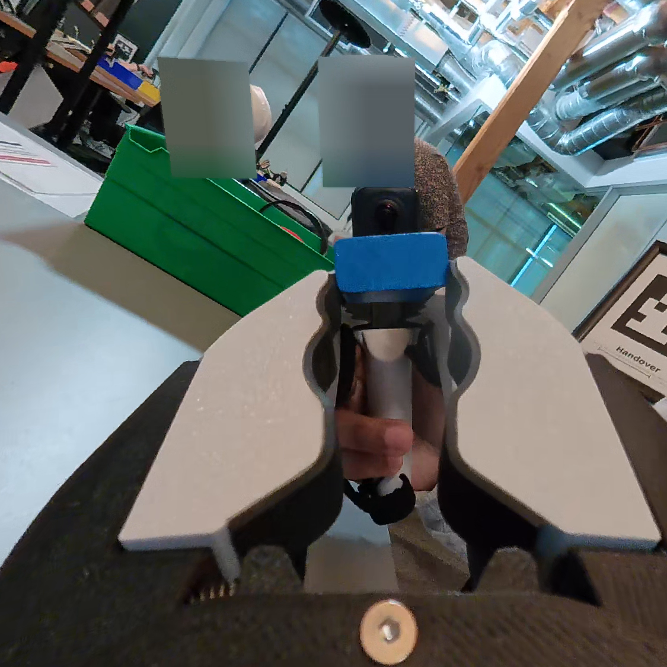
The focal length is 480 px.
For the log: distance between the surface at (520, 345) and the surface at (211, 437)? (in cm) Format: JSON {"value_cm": 5.9}
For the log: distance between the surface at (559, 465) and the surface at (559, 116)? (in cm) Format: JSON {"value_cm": 454.5}
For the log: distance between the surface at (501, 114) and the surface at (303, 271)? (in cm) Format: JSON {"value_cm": 279.2}
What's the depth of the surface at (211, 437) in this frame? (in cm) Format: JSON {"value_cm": 8.1}
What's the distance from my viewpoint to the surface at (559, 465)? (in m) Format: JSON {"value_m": 0.069}
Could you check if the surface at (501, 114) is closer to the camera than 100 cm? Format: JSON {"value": false}
